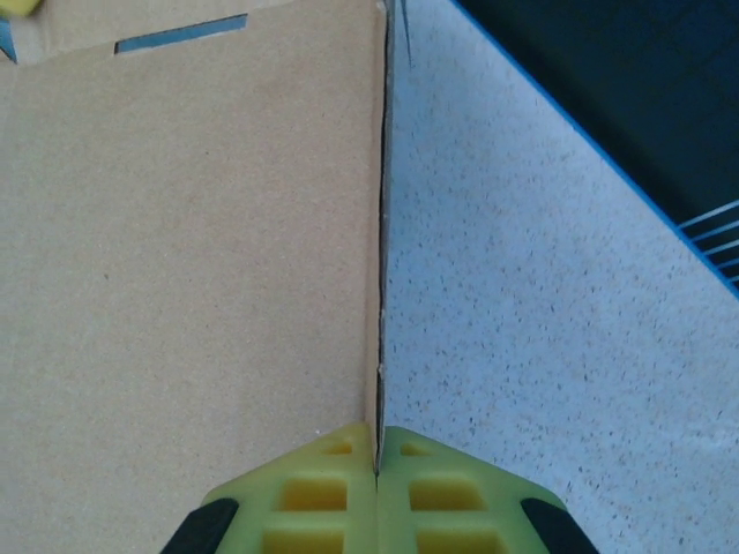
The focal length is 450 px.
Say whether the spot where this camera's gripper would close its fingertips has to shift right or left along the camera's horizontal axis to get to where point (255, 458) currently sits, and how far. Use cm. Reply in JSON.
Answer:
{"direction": "left", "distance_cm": 3.7}

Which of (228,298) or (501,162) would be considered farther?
(501,162)

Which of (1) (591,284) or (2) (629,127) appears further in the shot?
(2) (629,127)

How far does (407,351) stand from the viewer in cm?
30.4

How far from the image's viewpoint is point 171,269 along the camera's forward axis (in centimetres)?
17.5

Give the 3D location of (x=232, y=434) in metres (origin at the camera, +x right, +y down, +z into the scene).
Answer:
(-0.045, 0.049, 0.145)

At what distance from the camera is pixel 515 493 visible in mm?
64

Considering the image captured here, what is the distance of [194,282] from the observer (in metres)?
0.168

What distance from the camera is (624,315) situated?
0.372 meters

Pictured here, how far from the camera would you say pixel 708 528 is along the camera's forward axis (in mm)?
342

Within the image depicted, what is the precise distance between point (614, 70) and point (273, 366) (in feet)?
1.291

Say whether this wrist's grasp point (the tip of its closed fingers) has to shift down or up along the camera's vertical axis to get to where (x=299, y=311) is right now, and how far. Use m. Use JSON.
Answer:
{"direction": "up", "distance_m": 0.025}

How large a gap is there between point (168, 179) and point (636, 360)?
364 mm

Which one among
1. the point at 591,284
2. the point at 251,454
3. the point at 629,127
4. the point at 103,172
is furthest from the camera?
the point at 629,127

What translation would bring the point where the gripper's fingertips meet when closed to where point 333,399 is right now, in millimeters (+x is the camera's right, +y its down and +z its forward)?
(-12, -1, 36)

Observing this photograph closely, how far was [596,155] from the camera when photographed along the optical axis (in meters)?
0.412

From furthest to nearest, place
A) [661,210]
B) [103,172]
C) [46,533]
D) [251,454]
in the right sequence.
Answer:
[661,210] → [103,172] → [46,533] → [251,454]

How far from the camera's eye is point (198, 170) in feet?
0.589

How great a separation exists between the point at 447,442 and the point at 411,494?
0.242 m

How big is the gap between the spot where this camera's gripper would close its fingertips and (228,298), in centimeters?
8.8

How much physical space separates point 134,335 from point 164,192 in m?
0.060

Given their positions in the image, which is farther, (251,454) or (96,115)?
(96,115)

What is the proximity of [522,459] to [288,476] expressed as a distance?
0.281 m

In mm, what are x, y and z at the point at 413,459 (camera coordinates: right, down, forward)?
(7, 29, 74)

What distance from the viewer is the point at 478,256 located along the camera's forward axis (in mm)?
342

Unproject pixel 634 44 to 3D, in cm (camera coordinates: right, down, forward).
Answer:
(21.0, -19.0, 35.7)

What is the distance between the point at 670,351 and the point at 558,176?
176 millimetres
